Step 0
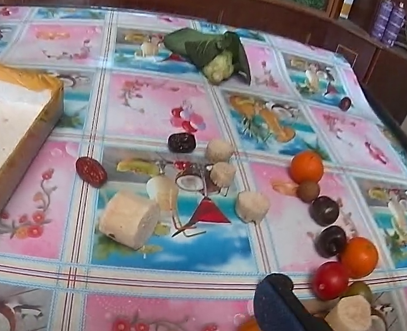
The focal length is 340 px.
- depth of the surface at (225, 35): 465mm
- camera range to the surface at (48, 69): 391mm
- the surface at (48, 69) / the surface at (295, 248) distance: 353mm
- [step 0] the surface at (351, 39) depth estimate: 1354mm
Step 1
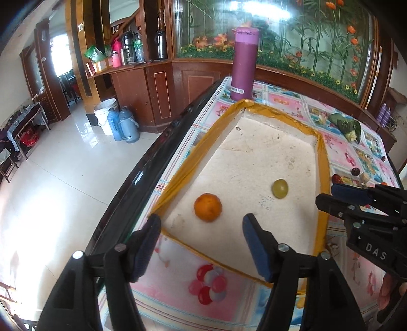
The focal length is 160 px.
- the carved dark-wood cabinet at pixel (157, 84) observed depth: 1174mm
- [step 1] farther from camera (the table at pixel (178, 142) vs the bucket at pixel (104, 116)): the bucket
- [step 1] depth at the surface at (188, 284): 133mm
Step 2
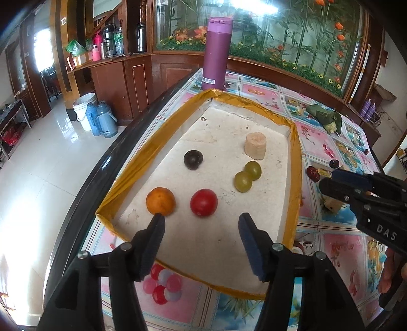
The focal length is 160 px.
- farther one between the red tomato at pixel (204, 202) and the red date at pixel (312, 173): the red date
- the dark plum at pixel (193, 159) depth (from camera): 201mm
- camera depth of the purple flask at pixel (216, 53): 296mm
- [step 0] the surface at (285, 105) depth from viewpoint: 476mm
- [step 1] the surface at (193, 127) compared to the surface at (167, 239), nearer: the surface at (167, 239)
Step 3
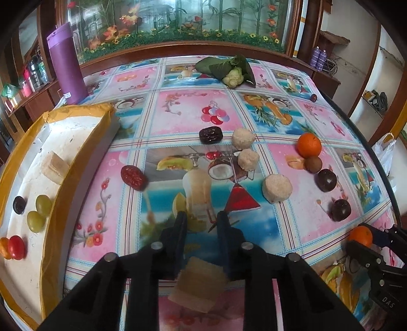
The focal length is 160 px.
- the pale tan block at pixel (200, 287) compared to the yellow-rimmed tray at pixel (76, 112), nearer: the pale tan block
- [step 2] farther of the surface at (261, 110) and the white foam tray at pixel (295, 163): the surface at (261, 110)
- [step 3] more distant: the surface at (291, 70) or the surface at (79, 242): the surface at (291, 70)
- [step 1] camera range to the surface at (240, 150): 257mm
